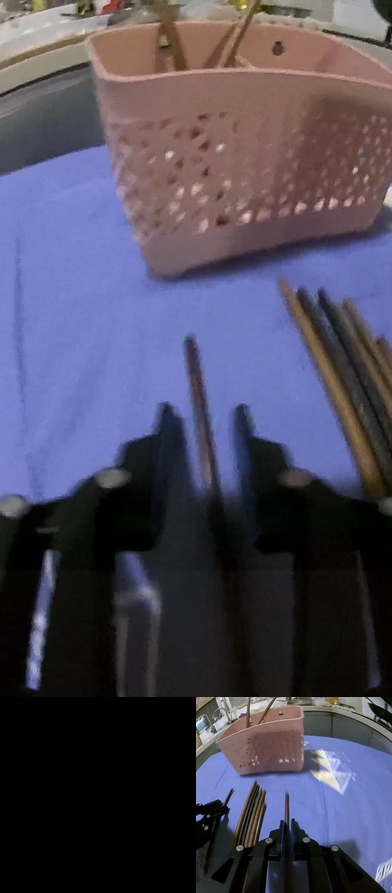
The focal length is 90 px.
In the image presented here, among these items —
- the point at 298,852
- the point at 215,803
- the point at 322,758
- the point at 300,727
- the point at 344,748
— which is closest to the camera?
the point at 298,852

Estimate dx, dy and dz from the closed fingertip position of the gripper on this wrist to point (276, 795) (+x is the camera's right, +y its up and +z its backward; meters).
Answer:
(-0.020, 0.043, -0.027)

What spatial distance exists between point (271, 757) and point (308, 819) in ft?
0.39

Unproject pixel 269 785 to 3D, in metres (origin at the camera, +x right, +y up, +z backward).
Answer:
(-0.045, 0.017, -0.166)

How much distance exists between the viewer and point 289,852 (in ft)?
0.34

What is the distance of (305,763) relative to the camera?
0.19 metres

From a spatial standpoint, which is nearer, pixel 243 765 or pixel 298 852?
pixel 298 852

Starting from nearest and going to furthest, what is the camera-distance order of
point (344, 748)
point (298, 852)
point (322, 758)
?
point (298, 852) → point (322, 758) → point (344, 748)

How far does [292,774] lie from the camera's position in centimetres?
17.5

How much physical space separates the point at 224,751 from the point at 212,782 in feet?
0.47

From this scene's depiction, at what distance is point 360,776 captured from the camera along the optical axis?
16.3 cm

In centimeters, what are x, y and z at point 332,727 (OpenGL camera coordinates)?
(33.7, 58.2, -58.9)

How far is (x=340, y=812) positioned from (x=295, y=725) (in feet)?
0.46

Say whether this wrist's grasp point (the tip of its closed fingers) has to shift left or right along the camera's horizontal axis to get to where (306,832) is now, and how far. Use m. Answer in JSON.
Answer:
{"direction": "right", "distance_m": 0.026}

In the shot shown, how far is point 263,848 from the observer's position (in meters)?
0.06

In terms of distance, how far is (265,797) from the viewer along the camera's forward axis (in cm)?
15.4

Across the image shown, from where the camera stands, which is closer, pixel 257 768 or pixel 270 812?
pixel 270 812

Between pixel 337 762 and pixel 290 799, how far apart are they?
5.55 inches

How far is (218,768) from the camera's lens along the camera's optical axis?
0.24m

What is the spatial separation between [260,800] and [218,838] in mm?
116

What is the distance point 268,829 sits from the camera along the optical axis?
12.5 cm

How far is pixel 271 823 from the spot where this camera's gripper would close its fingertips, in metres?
0.03

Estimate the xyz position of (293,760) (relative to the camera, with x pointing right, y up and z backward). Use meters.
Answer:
(-0.001, 0.060, -0.157)

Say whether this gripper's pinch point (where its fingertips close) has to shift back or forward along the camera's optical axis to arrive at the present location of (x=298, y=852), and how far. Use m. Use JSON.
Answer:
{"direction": "back", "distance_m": 0.059}

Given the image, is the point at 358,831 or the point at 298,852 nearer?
the point at 298,852

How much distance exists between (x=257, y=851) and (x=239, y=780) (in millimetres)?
176

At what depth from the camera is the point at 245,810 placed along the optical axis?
139 millimetres
